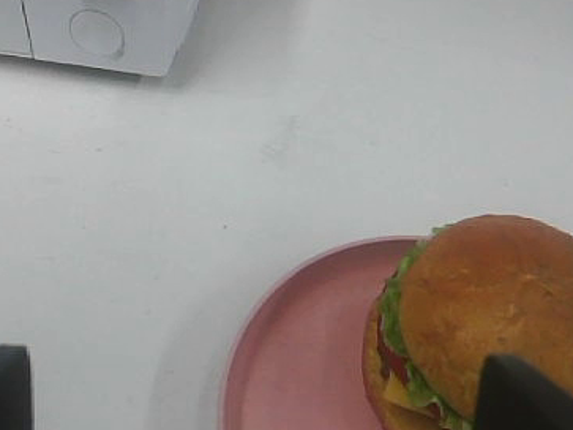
<question>Tell me how far it is between the spot at pixel (x=179, y=358) and the spot at pixel (x=344, y=364). (in m)</question>
<answer>The estimated distance from the spot at pixel (x=344, y=364) to the spot at pixel (x=179, y=358) is 0.083 metres.</answer>
<question>How far from the camera would you say the spot at pixel (x=179, y=358) is in m?</question>
<answer>Looking through the camera, the spot at pixel (x=179, y=358) is about 0.398 metres away.</answer>
<question>What's the range from the camera to the spot at pixel (x=40, y=248) in m?</question>
<answer>Looking through the camera, the spot at pixel (x=40, y=248) is about 0.438 metres away.</answer>
